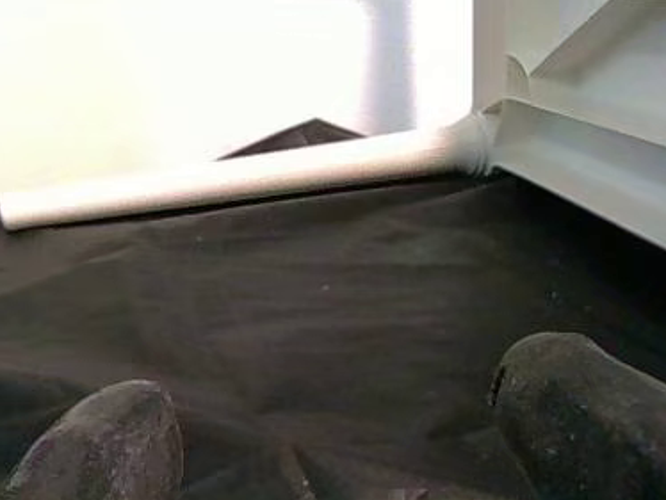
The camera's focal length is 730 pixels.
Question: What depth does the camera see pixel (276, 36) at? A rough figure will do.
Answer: Looks like 55 cm.

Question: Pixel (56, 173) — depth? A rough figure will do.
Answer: I'd say 50 cm.

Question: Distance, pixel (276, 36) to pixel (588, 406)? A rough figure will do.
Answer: It comes to 51 cm.

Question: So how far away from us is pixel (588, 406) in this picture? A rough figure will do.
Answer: About 8 cm.

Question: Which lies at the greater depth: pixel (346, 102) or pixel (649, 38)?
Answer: That's pixel (346, 102).

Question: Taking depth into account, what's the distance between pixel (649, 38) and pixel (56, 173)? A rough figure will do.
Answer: I'd say 38 cm.

